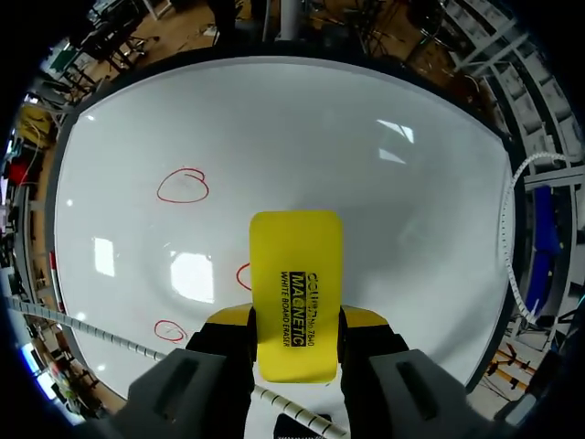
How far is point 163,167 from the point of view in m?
0.153

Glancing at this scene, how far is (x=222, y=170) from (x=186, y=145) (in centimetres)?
5.2

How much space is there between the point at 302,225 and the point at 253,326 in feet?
0.181

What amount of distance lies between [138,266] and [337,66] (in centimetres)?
31.2

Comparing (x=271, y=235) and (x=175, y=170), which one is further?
(x=175, y=170)

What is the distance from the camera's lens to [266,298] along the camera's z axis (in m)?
0.088

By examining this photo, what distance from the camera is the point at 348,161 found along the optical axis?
0.162m

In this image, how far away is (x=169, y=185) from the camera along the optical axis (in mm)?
154

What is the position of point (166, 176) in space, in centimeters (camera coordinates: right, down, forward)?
(-12.7, -4.7, 15.3)

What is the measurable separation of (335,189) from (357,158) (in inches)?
1.49

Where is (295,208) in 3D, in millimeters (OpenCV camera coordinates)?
(-1, -12, 159)

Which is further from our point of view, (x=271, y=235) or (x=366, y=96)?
(x=366, y=96)

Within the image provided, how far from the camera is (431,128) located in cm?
16.8

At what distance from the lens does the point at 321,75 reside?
0.161m

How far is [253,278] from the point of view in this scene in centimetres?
8.9

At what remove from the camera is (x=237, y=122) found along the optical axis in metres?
0.157

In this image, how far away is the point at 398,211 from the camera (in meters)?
0.164

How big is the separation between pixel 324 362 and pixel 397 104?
245mm

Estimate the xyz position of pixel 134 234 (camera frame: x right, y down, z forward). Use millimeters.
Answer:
(-172, 11, 150)

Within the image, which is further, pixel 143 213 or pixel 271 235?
pixel 143 213

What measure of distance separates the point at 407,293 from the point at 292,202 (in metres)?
0.146
